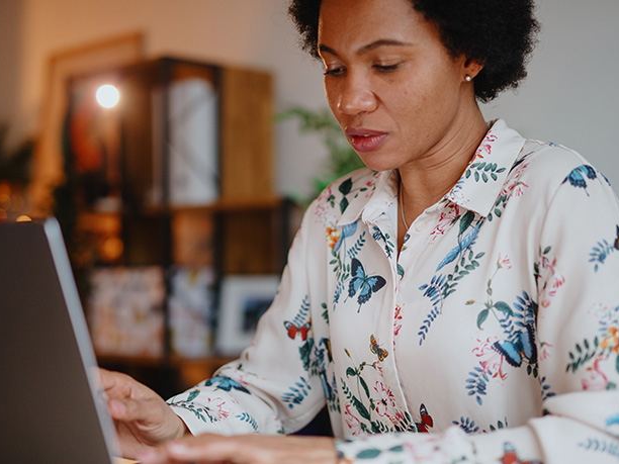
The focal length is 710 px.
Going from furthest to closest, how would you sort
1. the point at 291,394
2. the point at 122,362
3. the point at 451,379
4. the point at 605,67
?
the point at 122,362 > the point at 605,67 > the point at 291,394 > the point at 451,379

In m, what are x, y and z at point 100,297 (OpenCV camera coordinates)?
(-0.90, 0.29, 3.14)

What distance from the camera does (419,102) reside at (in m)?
1.02

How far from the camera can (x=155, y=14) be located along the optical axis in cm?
333

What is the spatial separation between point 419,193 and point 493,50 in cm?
25

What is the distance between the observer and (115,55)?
3.53m

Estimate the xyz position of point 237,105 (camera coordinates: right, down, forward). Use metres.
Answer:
(-0.28, -0.48, 2.74)

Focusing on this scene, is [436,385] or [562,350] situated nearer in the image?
[562,350]

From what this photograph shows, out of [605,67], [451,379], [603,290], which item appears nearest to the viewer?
[603,290]

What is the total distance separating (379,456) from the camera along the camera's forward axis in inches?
27.3

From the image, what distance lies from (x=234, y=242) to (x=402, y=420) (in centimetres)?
187

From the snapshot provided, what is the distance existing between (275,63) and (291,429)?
1851mm

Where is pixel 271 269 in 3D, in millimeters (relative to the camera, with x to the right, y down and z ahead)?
(-145, 144, 2748)

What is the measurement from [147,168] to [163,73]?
1.51 feet

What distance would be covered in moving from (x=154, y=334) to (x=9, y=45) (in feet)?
7.86

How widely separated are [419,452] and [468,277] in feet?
1.09

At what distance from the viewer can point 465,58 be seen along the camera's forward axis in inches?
42.2

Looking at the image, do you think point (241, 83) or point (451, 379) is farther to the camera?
point (241, 83)

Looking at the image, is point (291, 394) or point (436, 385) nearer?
point (436, 385)

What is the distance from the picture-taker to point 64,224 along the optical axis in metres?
3.30

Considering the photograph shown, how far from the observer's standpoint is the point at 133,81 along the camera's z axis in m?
3.03

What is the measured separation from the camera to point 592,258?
81cm

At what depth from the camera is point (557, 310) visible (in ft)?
2.70
